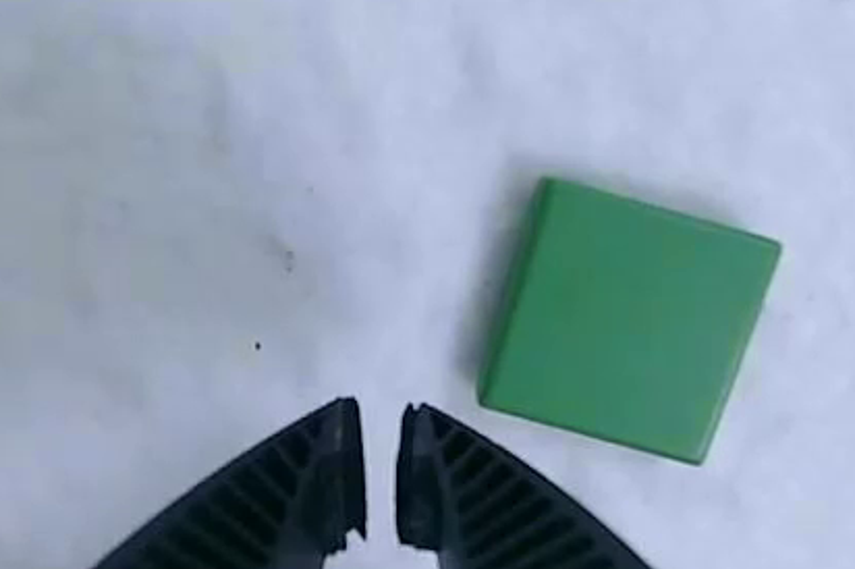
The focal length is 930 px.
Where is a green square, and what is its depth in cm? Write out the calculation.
Position in the image: (629, 320)
Opposite edges: (502, 286), (744, 355)
Apparent size = sqrt((744 - 502)^2 + (355 - 286)^2) = 252 px
Actual size ≈ 3.7 cm
Depth = focal length * actual size / apparent size = 930 * 3.7 / 252 = 13.7 cm
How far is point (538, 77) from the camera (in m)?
0.139
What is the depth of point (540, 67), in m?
0.139
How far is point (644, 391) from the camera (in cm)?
14.0
